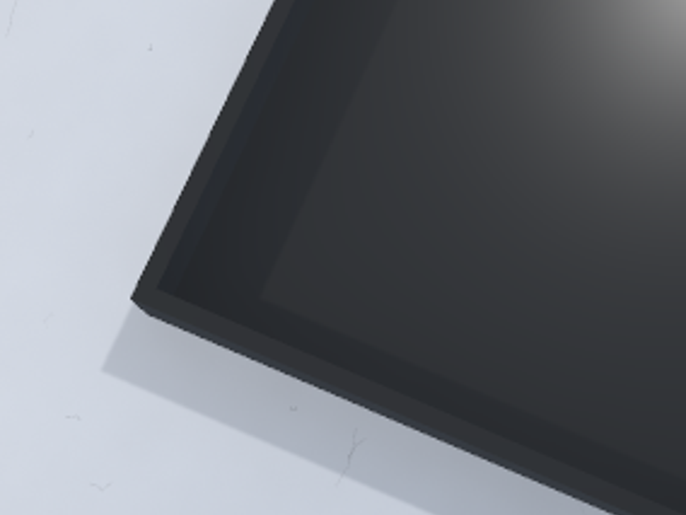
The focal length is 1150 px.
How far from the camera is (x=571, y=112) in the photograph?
1.198 ft

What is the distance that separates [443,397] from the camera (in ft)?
1.128

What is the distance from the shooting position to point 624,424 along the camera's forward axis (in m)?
0.338

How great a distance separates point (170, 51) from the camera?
1.251ft
